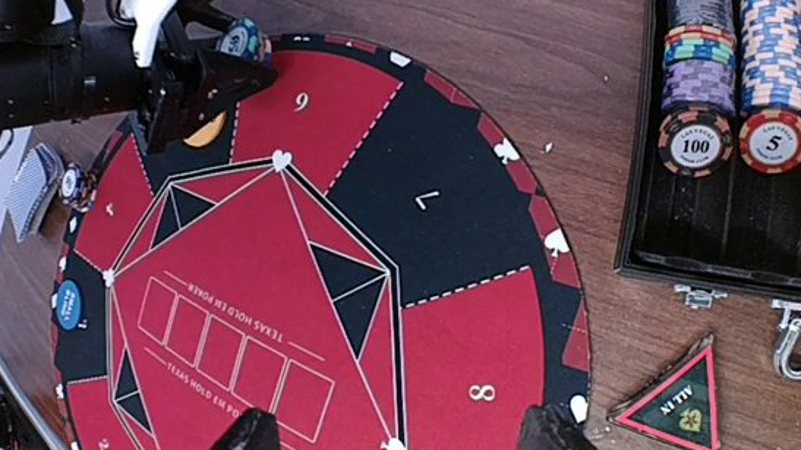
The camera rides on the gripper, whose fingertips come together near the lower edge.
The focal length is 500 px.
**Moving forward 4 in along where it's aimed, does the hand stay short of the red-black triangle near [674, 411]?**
no

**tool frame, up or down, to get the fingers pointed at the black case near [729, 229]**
down

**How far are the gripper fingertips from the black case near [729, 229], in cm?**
21.2 cm

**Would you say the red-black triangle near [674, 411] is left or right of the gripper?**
right

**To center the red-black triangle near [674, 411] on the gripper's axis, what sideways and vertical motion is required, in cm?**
14.1 cm right, 10.7 cm down

